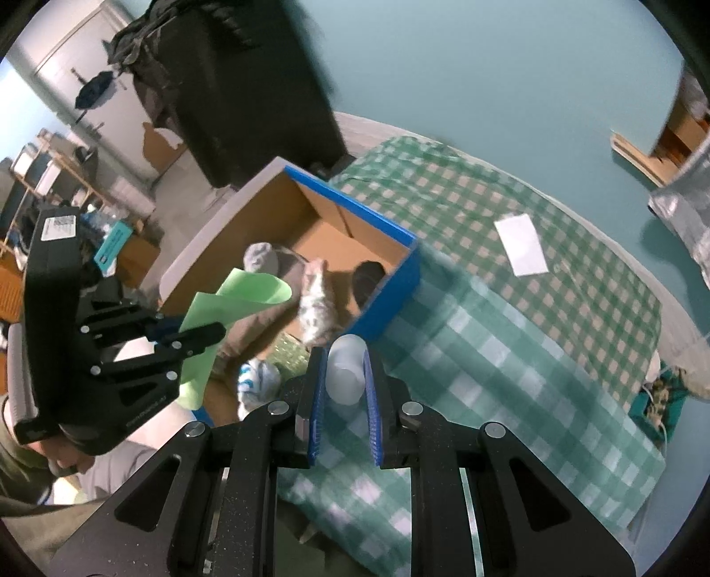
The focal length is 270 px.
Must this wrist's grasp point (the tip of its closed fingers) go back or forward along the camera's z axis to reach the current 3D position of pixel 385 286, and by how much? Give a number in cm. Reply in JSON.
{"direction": "forward", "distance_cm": 12.2}

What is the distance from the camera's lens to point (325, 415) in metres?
0.323

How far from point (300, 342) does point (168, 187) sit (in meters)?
2.480

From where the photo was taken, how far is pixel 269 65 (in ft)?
2.236

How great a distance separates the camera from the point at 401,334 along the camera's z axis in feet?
1.111

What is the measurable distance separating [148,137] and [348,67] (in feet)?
7.620

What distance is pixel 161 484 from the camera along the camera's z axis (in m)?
0.046

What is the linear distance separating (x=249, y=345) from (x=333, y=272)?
6.54 inches

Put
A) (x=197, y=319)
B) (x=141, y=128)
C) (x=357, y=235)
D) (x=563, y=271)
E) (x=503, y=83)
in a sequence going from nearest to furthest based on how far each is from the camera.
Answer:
1. (x=197, y=319)
2. (x=357, y=235)
3. (x=503, y=83)
4. (x=563, y=271)
5. (x=141, y=128)

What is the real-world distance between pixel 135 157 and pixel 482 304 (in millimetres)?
2985

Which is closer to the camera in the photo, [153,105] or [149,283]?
[153,105]

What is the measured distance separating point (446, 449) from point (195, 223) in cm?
198.7

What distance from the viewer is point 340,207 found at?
34.3 cm

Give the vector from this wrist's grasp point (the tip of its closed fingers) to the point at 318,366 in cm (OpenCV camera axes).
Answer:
(-1.2, -0.4, -2.2)

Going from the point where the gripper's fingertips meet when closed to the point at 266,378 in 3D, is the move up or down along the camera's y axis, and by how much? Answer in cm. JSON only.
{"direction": "down", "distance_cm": 7.5}

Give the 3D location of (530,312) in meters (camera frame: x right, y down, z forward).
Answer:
(0.482, 0.065, 0.585)

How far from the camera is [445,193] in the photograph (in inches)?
31.33

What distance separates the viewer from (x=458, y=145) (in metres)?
0.756

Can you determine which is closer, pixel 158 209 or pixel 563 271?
pixel 563 271

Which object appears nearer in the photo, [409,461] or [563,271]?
[409,461]

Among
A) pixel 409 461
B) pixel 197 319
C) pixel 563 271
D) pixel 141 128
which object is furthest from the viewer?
pixel 141 128

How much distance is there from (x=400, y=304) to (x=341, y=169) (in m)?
1.019

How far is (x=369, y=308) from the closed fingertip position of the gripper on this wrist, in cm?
12.3

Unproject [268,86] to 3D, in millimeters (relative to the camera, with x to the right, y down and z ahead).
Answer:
(-264, -700, 738)

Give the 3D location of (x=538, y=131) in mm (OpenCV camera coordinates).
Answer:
(501, -400, 483)

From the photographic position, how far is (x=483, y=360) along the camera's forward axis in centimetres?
29.9

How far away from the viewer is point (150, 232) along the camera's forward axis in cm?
182.8
